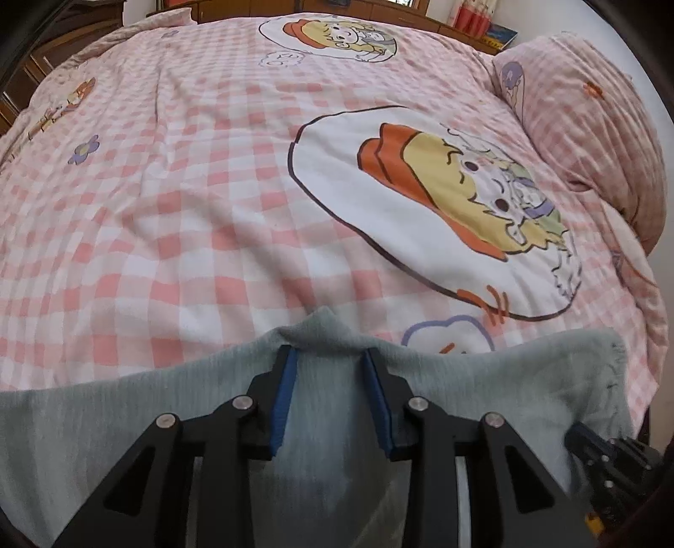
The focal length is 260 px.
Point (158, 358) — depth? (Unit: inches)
3.8 in

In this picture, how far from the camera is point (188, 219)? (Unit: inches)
5.4 in

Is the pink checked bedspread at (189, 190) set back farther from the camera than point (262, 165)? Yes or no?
no

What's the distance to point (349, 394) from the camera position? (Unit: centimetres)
10.1 cm

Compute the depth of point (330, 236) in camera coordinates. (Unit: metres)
0.138 m

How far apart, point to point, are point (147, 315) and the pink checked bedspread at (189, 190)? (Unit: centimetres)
9.0 cm

